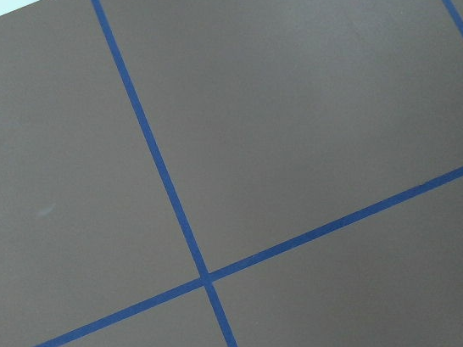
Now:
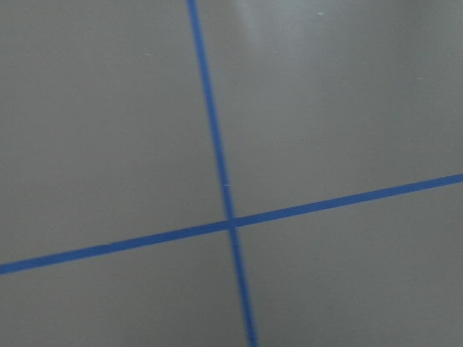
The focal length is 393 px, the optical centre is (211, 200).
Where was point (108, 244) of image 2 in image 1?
[429, 182]
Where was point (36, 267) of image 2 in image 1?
[373, 214]
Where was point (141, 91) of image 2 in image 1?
[413, 43]
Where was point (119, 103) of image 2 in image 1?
[398, 58]
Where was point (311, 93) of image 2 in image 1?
out of view
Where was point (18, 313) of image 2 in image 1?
[371, 256]
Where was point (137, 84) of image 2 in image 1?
[408, 38]
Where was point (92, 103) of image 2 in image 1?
[376, 64]
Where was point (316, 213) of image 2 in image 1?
out of view
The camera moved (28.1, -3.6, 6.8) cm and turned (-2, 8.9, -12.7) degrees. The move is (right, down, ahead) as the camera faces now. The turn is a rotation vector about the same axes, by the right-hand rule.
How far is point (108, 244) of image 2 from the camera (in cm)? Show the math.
Match in image 1: (429, 182)
Lens distortion: small
Without the rotation = (429, 182) rotated by (2, -8.9, 12.7) degrees = (356, 209)
Disparity in x = 356 − 108 = 248 px
Pixels from centre = 356 − 211 = 145 px
Depth = (focal length × move right − pixels from centre × move ahead) ÷ disparity = (393 × 28.1 − 145 × 6.8) ÷ 248 = (11043.3 − 986) ÷ 248 = 10057.3 ÷ 248 = 40.6 cm
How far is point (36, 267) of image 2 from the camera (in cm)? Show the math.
Match in image 1: (373, 214)
Lens distortion: small
Without the rotation = (373, 214) rotated by (2, -8.9, 12.7) degrees = (300, 227)
Disparity in x = 300 − 36 = 264 px
Pixels from centre = 300 − 211 = 89 px
Depth = (focal length × move right − pixels from centre × move ahead) ÷ disparity = (393 × 28.1 − 89 × 6.8) ÷ 264 = (11043.3 − 605.2) ÷ 264 = 10438.1 ÷ 264 = 39.5 cm
